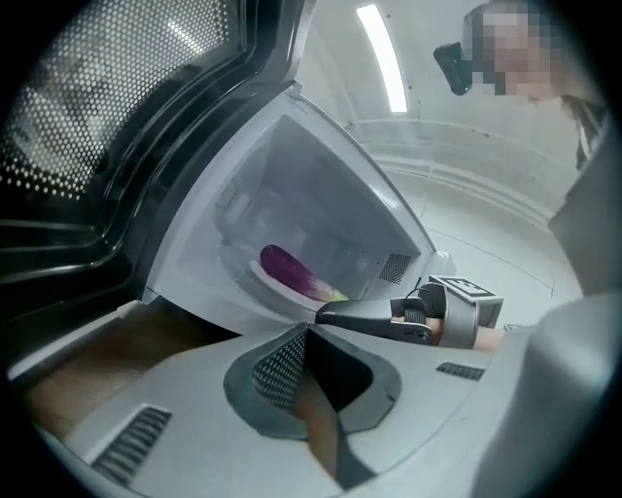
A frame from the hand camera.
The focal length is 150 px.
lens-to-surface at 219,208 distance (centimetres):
23.5
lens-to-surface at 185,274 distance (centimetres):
10.3
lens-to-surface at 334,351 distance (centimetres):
7.1
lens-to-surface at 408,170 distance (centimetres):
180.4
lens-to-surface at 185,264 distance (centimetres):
10.3
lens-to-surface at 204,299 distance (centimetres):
11.1
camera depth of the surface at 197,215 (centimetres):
9.9
